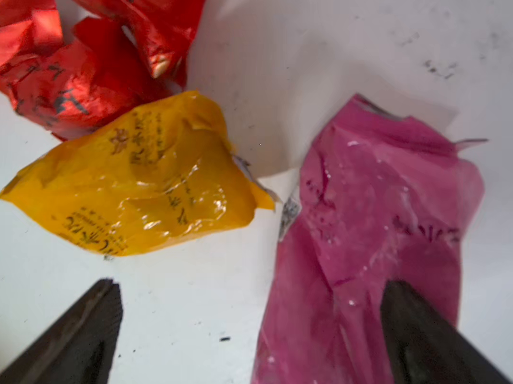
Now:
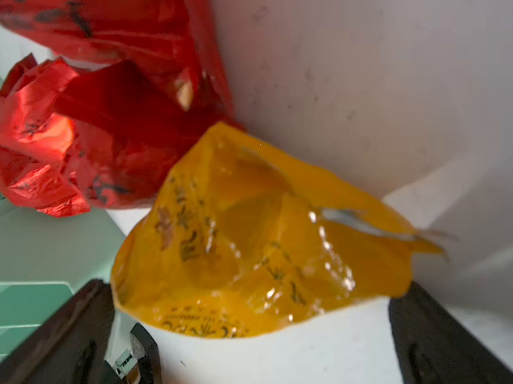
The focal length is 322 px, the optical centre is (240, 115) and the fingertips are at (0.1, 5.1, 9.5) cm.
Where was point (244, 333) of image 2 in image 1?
[120, 250]
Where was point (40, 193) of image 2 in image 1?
out of view
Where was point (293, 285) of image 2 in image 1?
[183, 210]
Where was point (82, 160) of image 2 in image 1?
[40, 73]
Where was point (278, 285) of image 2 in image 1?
[170, 211]
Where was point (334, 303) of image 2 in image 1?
[206, 225]
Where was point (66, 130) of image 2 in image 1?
[14, 43]
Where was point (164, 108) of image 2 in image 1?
[135, 68]
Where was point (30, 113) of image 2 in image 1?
out of view
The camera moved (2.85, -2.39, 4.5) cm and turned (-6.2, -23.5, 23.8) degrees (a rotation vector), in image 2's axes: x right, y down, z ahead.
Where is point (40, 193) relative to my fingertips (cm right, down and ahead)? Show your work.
Same point in image 1: out of view, so can't triangulate
Depth by eye: about 19.0 cm
Right of the camera: about -11.8 cm
Down from the camera: about 4.3 cm
Offset = (right, down, depth) - fingertips = (-11.8, 4.3, 19.0) - (0.1, 5.1, 9.5) = (-11.9, -0.8, 9.5) cm
Between the fingers? no
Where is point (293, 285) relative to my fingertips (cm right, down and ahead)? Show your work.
Same point in image 1: (183, 210)
Lens distortion: small
Without the rotation = (183, 210) rotated by (6.2, 23.5, -23.8) degrees = (350, 164)
Disparity in y = 164 - 285 = -121 px
Pixels from centre = 164 - 115 = 49 px
Depth = (focal length * move down - pixels from centre * move ahead) / disparity = (322 * (-2.39) - 49 * 4.5) / (-121) = (-769.58 - 220.5) / (-121) = -990.08 / (-121) = 8.2 cm
Right of the camera: about 1.3 cm
Down from the camera: about 4.0 cm
Offset = (right, down, depth) - fingertips = (1.3, 4.0, 8.2) - (0.1, 5.1, 9.5) = (1.2, -1.1, -1.3) cm
Between the fingers? maybe
